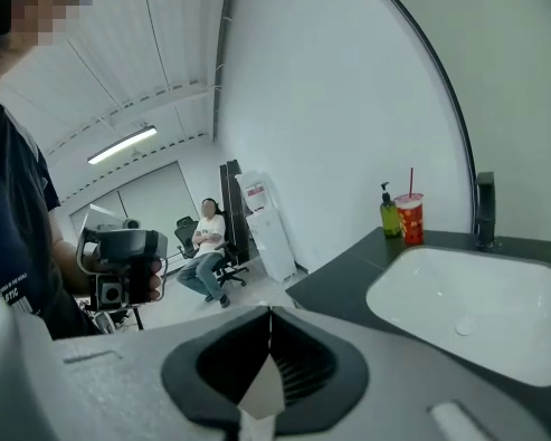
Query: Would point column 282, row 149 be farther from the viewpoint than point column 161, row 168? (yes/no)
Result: no
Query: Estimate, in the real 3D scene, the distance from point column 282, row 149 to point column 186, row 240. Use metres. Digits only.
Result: 2.60
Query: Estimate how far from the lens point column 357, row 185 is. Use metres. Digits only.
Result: 0.78
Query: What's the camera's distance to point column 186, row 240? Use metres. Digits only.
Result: 2.94
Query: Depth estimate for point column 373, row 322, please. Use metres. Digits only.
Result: 0.27
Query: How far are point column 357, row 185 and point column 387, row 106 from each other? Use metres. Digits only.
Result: 0.38
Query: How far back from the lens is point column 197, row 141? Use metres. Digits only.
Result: 3.58
